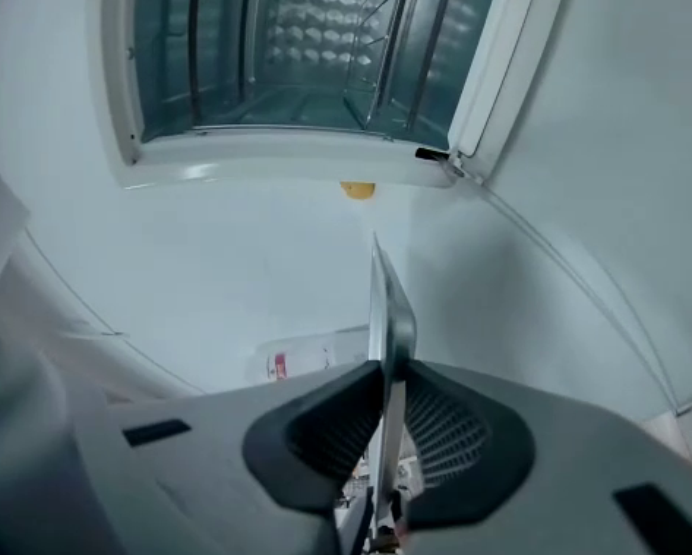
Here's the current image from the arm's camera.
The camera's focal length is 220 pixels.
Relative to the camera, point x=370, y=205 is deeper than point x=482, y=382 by 42.6 cm.
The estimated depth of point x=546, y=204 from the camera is 8.9 cm.
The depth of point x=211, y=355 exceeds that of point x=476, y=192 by 117.0 cm.
